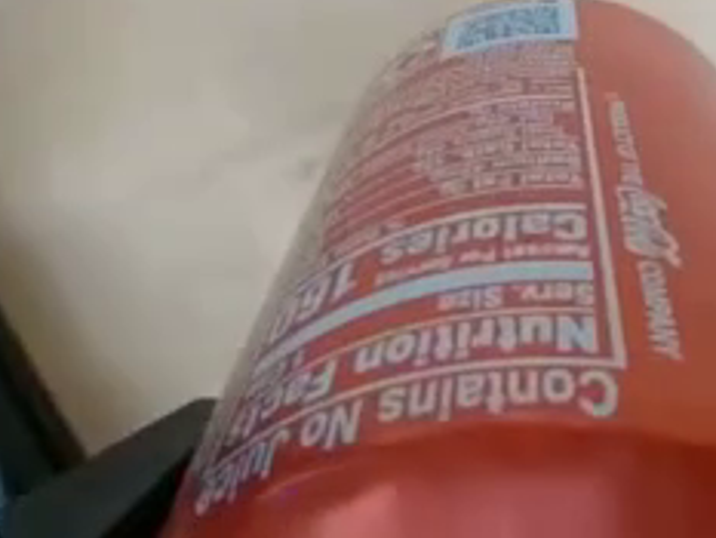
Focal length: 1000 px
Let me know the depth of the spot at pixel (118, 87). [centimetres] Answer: 21.1 centimetres
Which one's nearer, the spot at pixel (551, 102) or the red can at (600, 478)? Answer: The red can at (600, 478)
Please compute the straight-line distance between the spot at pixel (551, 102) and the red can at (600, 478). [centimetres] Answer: 5.1 centimetres
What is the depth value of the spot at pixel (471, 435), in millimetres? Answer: 60 millimetres
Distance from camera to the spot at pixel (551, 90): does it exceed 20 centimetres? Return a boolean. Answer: False
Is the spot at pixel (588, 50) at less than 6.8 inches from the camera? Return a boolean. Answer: True
